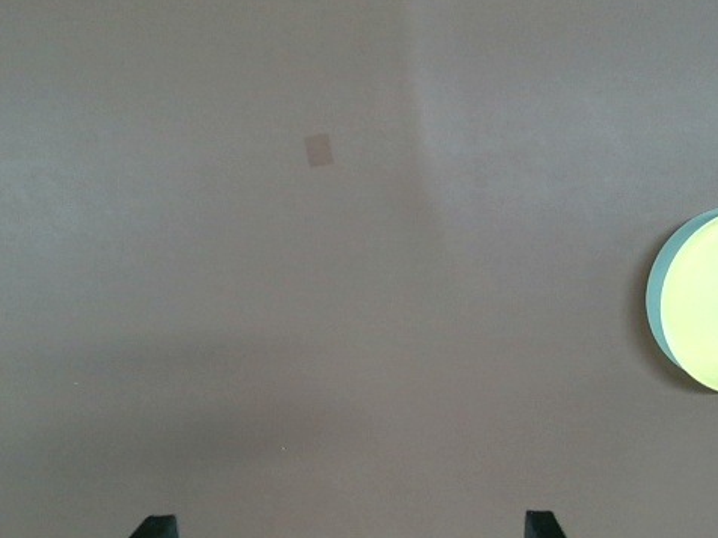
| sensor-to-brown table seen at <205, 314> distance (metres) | 0.595 |
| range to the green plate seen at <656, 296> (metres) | 0.556 |
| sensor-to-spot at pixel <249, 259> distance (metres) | 0.589 |
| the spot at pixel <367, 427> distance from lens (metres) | 0.595 |
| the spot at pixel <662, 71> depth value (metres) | 0.560 |
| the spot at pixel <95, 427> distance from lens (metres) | 0.607 |
